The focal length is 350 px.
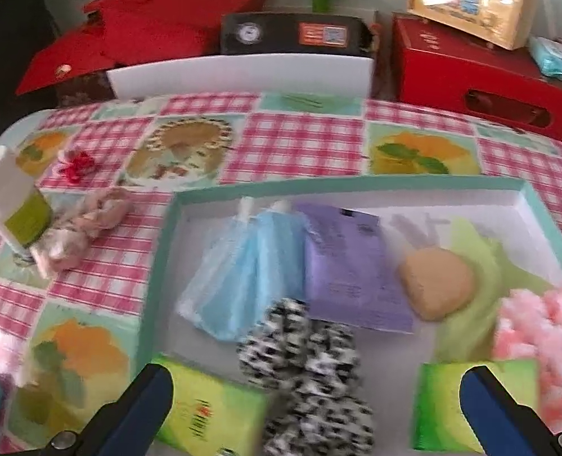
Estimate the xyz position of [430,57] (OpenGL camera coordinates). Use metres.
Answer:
(0.197, 0.240, -0.402)

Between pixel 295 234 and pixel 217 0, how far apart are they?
1.496 feet

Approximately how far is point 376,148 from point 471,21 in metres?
0.358

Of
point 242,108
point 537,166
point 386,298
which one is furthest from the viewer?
point 242,108

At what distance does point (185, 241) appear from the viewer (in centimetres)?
25.4

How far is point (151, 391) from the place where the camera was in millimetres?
87

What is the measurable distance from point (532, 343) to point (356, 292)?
0.335ft

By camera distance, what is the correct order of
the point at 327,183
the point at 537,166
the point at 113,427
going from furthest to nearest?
1. the point at 537,166
2. the point at 327,183
3. the point at 113,427

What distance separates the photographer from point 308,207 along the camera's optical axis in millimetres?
245

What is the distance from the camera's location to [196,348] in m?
0.203

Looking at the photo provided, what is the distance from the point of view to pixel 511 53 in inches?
16.99

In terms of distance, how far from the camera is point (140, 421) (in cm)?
7.8

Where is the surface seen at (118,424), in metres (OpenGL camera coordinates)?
(-0.042, -0.047, -0.069)

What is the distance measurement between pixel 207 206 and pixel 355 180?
11.3 cm

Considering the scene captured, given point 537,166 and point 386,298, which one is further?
point 537,166

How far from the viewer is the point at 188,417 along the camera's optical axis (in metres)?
0.152

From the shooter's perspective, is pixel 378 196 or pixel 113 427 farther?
pixel 378 196

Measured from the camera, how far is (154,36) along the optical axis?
1.419 feet

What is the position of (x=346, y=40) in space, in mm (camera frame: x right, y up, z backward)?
(79, 248, -400)

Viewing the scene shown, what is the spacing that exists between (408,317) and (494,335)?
0.183ft

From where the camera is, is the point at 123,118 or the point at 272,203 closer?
the point at 272,203

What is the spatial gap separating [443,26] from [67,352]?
69.3cm

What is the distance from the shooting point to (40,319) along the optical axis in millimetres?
230
